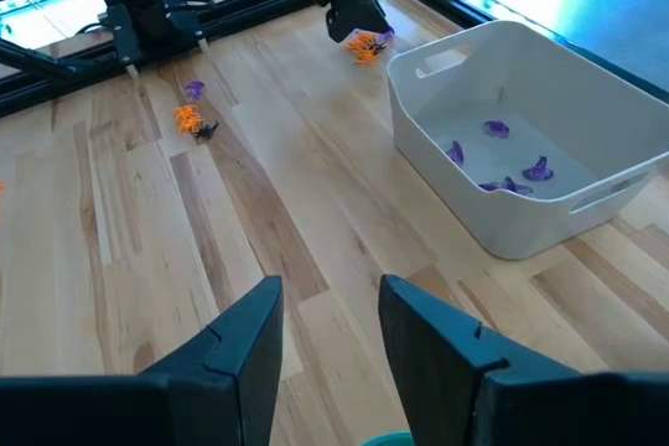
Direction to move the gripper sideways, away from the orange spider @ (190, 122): right.
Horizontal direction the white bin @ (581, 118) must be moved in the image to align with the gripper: left.
